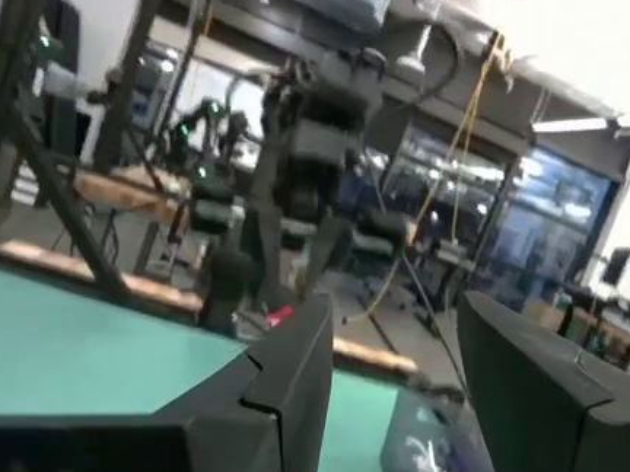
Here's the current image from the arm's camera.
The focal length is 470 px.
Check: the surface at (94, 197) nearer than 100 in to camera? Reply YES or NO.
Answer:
YES
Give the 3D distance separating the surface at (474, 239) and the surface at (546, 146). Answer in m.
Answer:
1.31 m
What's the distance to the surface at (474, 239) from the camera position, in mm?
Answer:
5134 mm
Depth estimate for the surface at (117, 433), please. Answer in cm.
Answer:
4 cm
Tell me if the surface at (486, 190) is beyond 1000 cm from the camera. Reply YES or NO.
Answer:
NO
